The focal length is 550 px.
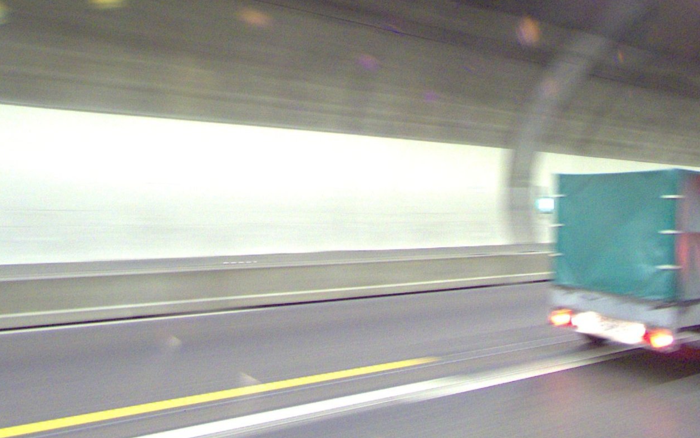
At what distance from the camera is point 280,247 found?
43.9 feet

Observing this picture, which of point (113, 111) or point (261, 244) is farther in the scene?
point (261, 244)

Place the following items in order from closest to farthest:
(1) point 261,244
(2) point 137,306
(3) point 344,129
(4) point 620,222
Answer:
(4) point 620,222 → (2) point 137,306 → (1) point 261,244 → (3) point 344,129

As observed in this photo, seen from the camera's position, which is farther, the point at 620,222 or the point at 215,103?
the point at 215,103

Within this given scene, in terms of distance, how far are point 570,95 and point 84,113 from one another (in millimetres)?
14344

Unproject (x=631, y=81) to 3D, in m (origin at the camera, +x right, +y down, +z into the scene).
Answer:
(9.35, -4.42, 18.49)

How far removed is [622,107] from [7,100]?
18.8m

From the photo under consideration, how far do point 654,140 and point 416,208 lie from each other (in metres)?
11.9

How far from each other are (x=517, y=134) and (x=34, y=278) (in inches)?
557

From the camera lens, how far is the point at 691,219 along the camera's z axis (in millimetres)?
4856

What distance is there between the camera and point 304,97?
1320 centimetres

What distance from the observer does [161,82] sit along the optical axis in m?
11.4

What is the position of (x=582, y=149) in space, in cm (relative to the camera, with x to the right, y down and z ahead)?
(828, -239, 1979)

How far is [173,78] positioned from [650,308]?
392 inches

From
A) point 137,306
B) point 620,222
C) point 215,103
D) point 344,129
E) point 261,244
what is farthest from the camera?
point 344,129

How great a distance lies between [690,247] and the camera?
4.88 metres

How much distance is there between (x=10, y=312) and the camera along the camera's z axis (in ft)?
19.1

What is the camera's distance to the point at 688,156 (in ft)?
78.4

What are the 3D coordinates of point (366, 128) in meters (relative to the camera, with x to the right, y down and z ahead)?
(0.43, -2.32, 14.57)

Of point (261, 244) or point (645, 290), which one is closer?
point (645, 290)

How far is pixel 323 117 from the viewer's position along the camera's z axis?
13.7 metres

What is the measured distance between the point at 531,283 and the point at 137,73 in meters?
9.60

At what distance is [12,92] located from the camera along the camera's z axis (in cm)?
1009
